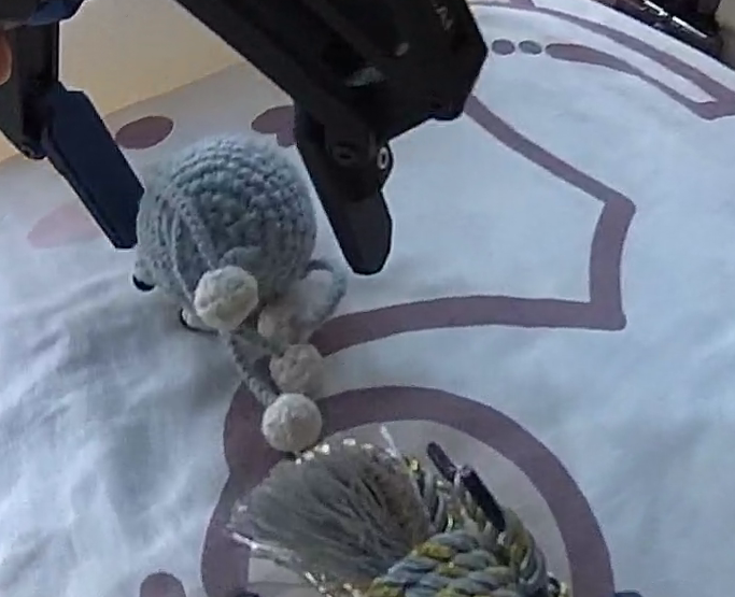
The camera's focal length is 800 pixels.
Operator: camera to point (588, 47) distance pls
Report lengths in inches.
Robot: about 15 in
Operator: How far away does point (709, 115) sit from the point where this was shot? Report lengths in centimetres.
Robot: about 34 cm
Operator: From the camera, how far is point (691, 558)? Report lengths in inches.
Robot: about 7 in
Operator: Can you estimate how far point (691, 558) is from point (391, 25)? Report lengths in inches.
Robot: about 6 in
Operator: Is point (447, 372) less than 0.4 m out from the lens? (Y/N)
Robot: Y
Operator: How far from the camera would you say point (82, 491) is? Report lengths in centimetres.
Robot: about 19 cm
